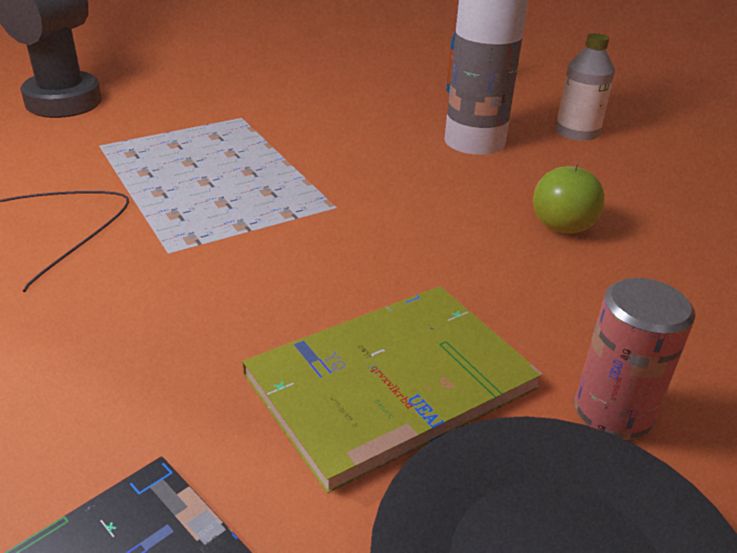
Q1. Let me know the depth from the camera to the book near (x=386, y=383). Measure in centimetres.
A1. 60.6 centimetres

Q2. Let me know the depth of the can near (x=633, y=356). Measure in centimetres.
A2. 53.3 centimetres

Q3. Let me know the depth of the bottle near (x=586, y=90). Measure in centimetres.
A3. 100.7 centimetres

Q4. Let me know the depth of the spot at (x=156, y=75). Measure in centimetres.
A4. 120.3 centimetres

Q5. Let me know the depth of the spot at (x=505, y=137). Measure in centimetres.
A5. 101.2 centimetres

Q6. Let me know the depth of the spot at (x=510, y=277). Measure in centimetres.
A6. 76.6 centimetres

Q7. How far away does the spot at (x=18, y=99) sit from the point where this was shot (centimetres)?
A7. 110.3 centimetres

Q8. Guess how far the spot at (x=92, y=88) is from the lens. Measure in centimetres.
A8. 106.6 centimetres

